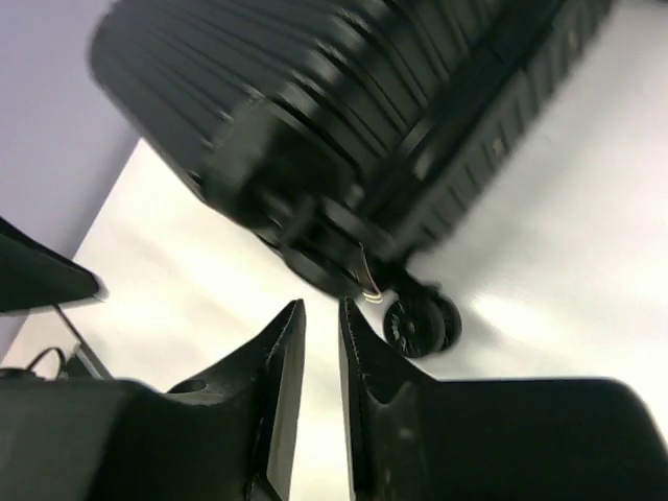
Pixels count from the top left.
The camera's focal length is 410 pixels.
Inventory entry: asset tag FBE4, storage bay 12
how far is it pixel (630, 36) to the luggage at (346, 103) Roughly 31.4 centimetres.
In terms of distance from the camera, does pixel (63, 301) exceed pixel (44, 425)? Yes.
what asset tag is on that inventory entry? The asset tag is FBE4.
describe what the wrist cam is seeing A dark, ribbed hard-shell suitcase is tilted across the upper part of the view, with a wheel visible at its near corner. Two black gripper fingers come in from the bottom, and part of another dark object with thin rods shows at the left edge. Behind it all is a plain pale surface, with a greyish area at the top left.
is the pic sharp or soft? It's fairly soft, with the upper part of the view noticeably blurred.
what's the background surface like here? It's a plain, whitish surface with no obvious pattern.
